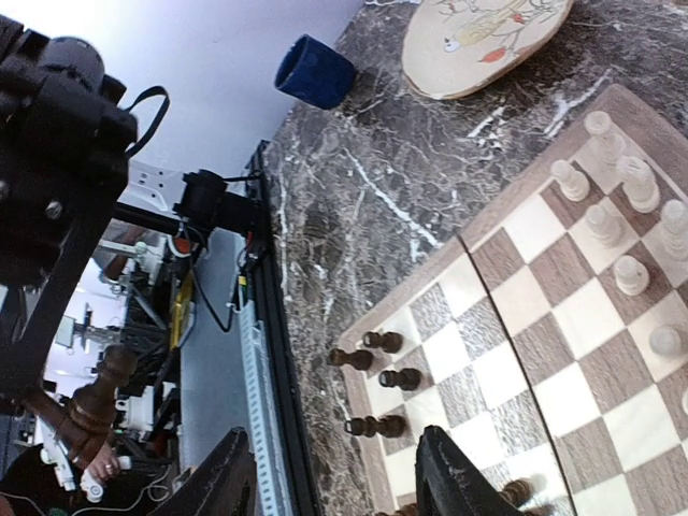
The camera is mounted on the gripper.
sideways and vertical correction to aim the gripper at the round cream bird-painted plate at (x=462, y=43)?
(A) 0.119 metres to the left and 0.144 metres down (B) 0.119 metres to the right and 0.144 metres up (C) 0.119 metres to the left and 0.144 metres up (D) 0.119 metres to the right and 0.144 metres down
B
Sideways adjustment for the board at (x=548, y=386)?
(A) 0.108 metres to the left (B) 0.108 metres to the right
B
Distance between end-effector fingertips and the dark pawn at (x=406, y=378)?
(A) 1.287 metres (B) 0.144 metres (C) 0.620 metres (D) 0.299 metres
B
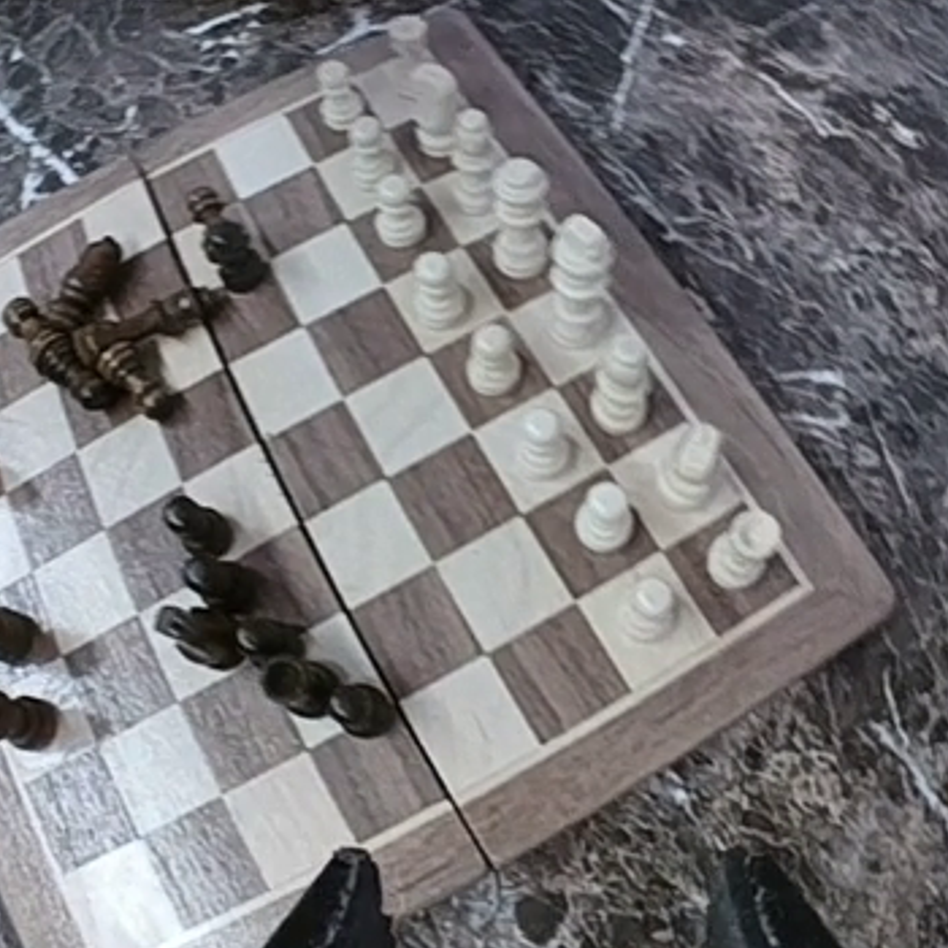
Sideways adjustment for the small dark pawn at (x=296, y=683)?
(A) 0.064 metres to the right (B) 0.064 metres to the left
B
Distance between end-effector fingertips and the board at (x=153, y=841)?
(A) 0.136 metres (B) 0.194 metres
B
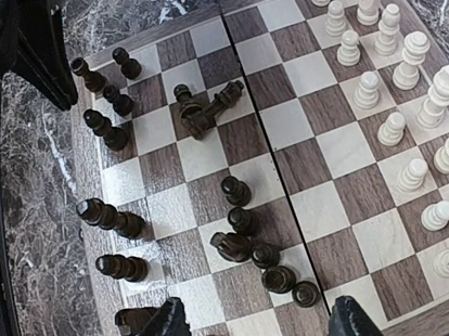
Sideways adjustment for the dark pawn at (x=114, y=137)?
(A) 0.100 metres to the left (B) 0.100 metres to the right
A
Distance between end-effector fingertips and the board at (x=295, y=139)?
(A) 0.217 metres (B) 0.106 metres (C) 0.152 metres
C
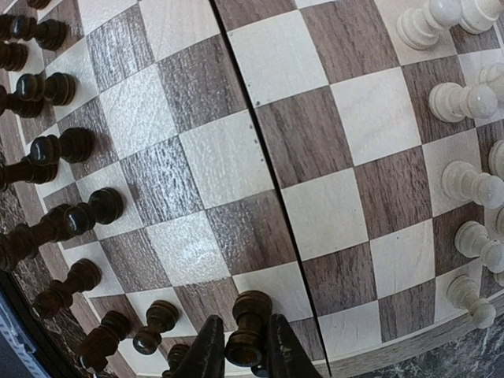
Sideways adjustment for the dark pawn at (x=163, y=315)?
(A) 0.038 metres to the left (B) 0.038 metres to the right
A
